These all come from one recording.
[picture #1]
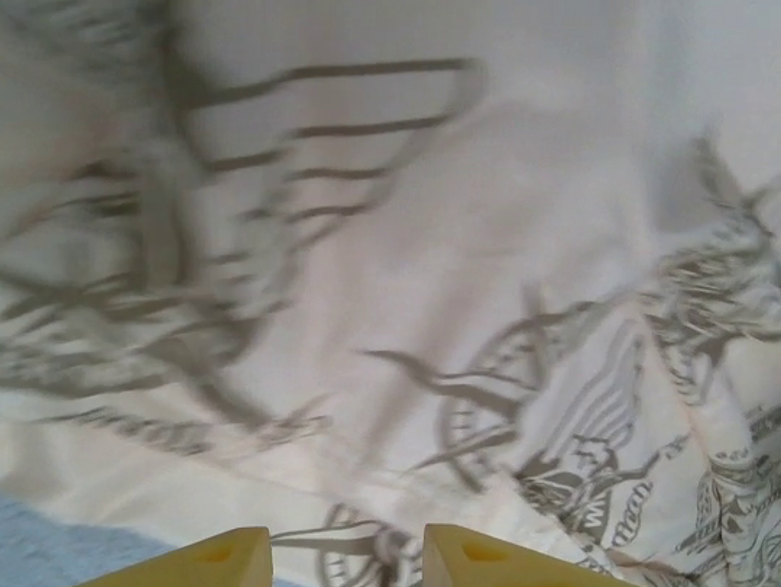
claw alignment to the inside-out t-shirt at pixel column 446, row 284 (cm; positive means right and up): (+2.9, +1.7)
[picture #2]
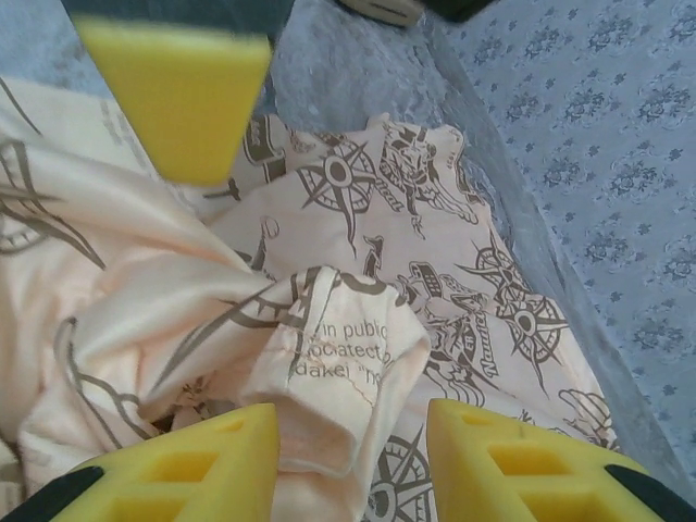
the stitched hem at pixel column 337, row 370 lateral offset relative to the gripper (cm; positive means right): -0.4
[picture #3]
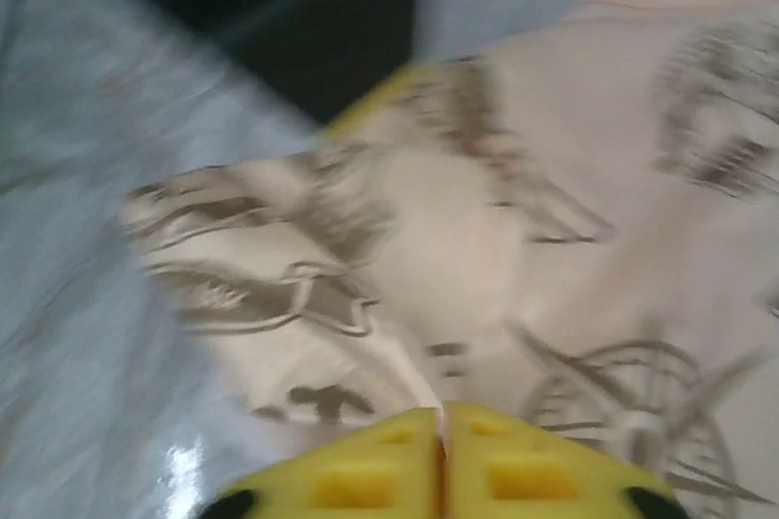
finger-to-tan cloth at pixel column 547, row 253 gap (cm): 11.6
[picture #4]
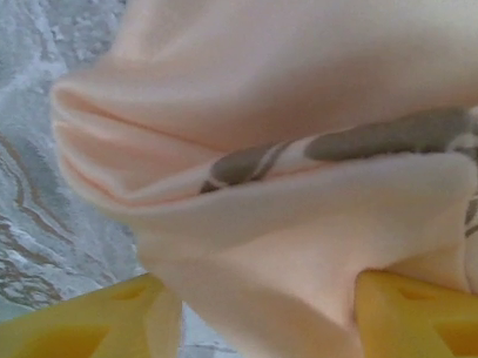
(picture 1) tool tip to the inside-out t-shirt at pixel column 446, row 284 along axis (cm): 8.4
